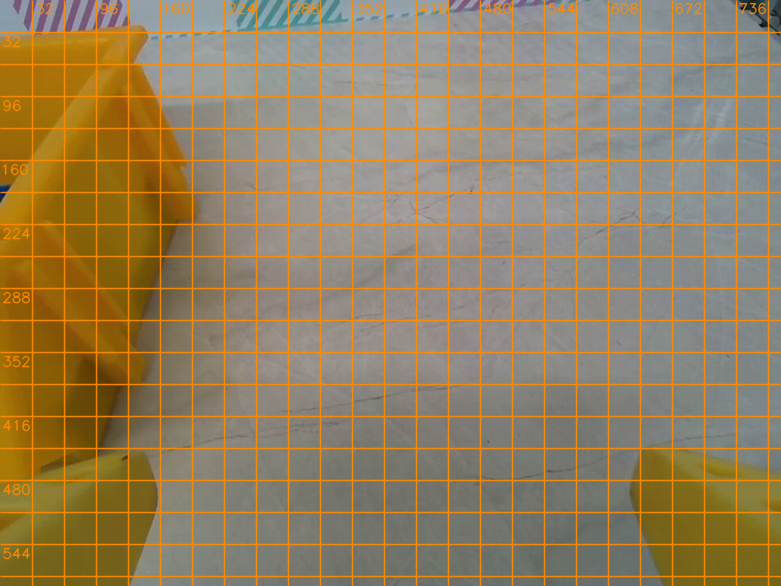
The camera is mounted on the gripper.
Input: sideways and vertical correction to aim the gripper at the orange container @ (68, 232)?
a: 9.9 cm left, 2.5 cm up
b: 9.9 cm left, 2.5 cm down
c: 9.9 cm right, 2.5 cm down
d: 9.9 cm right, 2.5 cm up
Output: a
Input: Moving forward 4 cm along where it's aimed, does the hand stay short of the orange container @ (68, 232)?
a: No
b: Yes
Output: b
